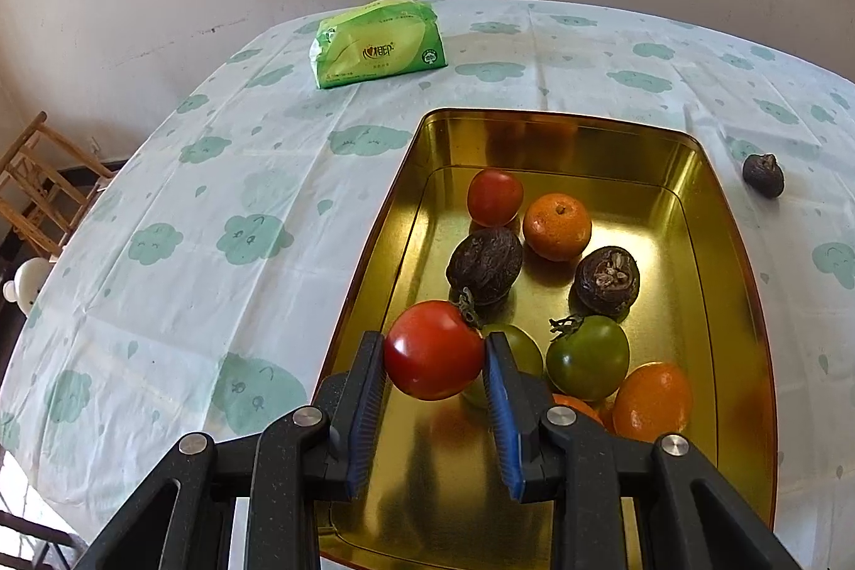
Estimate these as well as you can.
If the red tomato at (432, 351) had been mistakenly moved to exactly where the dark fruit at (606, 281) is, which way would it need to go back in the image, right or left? left
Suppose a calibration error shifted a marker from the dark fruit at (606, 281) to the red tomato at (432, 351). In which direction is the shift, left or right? left
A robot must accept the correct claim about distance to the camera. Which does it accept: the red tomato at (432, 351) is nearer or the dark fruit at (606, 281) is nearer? the red tomato is nearer
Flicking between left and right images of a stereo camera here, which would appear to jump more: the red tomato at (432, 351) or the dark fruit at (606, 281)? the red tomato
